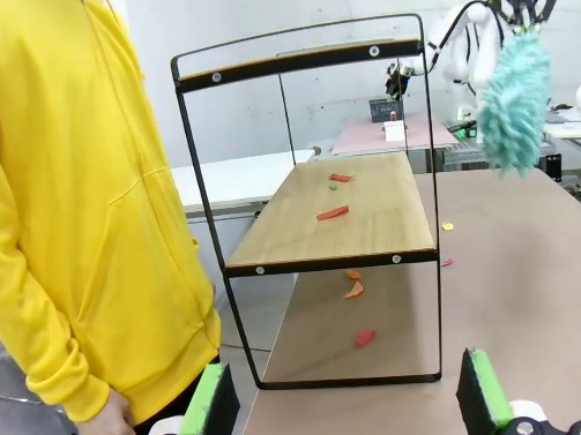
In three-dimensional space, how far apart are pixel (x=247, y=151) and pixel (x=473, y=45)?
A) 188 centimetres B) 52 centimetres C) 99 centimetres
A)

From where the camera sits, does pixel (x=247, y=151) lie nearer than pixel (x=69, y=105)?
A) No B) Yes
A)

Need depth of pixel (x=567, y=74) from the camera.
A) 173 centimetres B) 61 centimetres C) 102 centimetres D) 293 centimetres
D)

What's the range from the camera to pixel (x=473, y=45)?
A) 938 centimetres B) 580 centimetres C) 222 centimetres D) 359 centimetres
C)

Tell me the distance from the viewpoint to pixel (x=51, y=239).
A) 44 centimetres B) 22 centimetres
A)

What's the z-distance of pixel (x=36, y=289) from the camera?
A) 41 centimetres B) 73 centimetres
A)

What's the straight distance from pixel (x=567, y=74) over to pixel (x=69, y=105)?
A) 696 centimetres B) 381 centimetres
B)

